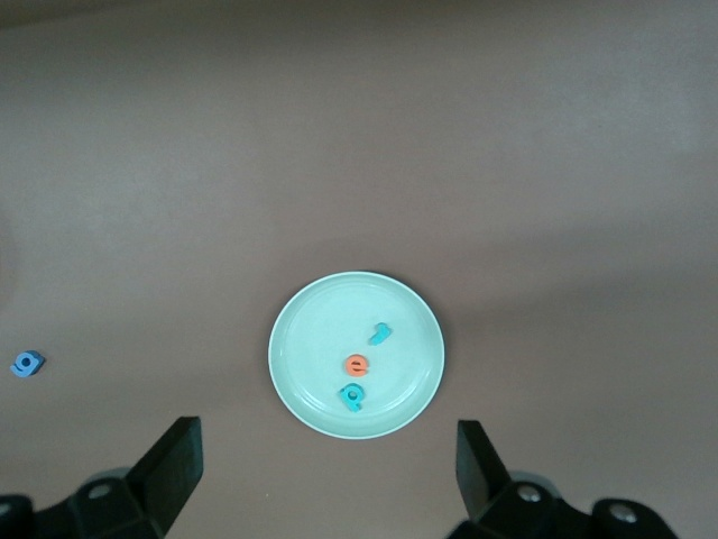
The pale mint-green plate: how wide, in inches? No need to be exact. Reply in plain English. The real width of the pale mint-green plate is roughly 8 in.
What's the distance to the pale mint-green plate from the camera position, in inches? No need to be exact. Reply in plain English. The image puts the pale mint-green plate at a depth of 20 in.
